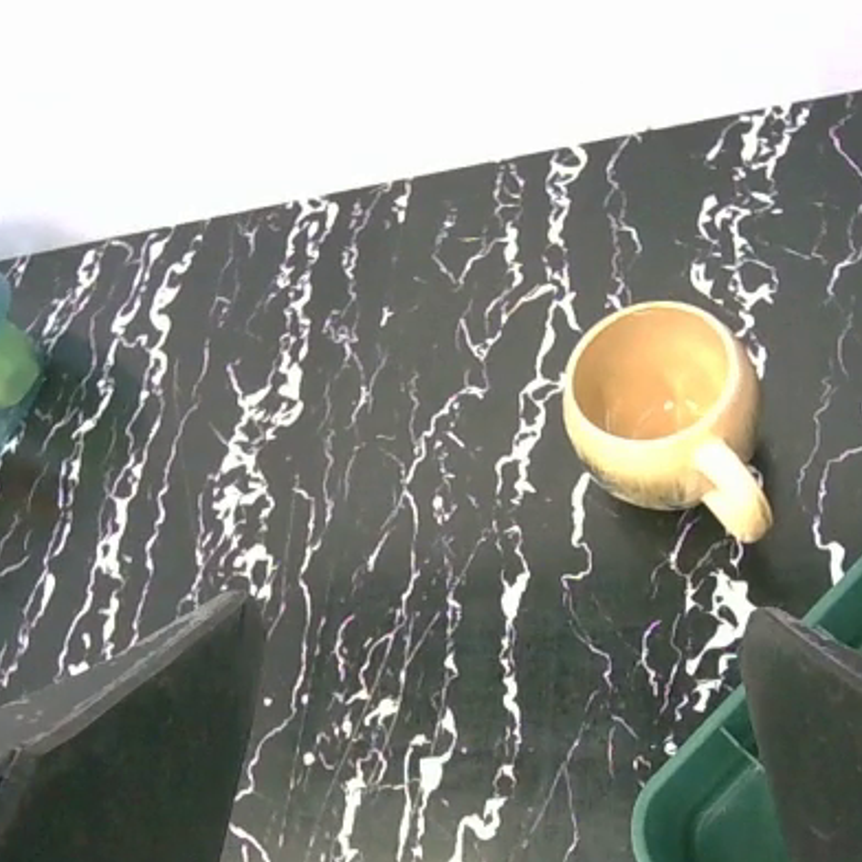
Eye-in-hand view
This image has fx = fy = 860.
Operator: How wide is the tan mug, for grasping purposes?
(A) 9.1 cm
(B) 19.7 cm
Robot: (A)
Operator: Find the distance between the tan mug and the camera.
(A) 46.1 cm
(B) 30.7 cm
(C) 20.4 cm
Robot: (A)
